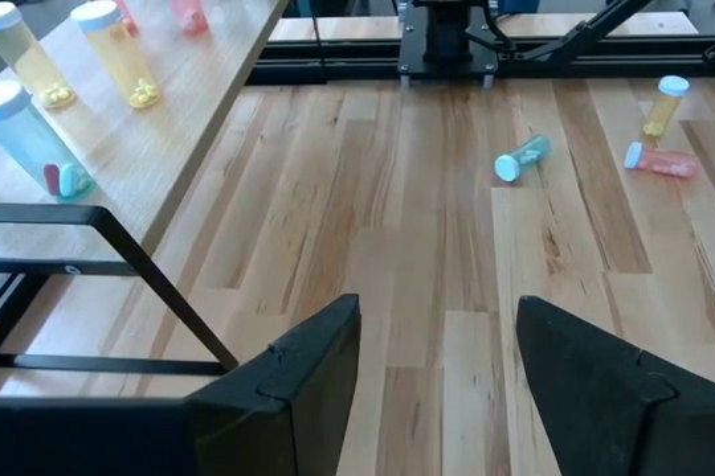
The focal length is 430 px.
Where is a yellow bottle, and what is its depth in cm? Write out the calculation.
Position in the image: (142, 85)
Edge pixels: (104, 63), (136, 42)
Size in the image = √((136 − 104)² + (63 − 42)²) = 38 px
True size ≈ 2.4 cm
Depth = focal length × true size / size in the image = 430 × 2.4 / 38 = 27.2 cm
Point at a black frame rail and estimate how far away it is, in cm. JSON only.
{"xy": [32, 271], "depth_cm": 21.8}
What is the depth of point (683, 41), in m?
0.539
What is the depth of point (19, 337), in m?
0.346
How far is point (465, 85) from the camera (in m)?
0.540
